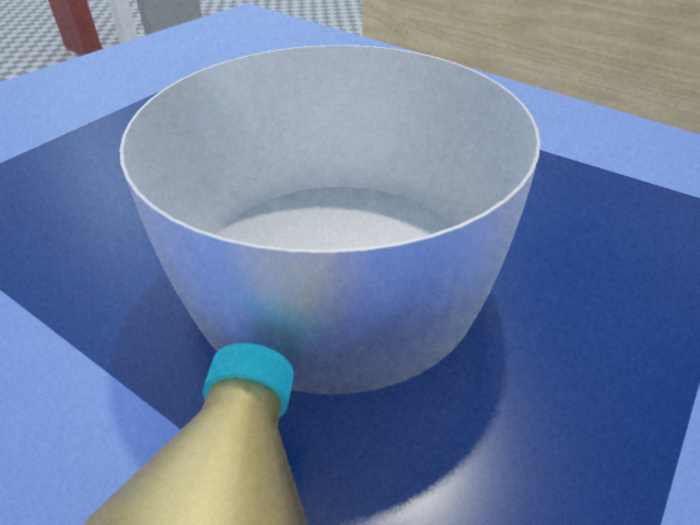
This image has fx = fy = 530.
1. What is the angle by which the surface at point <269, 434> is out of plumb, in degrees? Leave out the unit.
33
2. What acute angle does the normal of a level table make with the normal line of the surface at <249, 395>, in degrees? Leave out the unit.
22
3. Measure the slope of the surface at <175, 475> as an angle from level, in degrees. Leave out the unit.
27
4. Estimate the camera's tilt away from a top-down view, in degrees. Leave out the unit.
48
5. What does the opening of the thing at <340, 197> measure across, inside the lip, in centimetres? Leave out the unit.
16.7
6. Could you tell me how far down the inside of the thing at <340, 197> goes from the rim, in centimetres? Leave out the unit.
8.4
